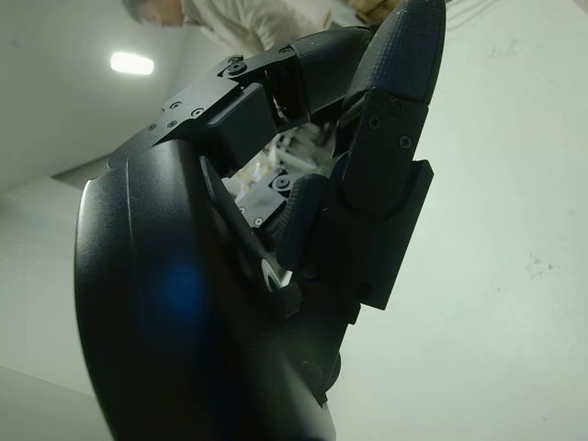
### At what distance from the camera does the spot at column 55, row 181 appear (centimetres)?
266.2 centimetres.

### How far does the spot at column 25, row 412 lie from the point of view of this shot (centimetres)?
111.1 centimetres.

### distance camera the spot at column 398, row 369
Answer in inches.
10.2 inches.

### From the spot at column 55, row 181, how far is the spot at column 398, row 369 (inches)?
134.5 inches.

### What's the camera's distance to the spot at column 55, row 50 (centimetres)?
213.4 centimetres.

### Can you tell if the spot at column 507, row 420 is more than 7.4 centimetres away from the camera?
Yes.

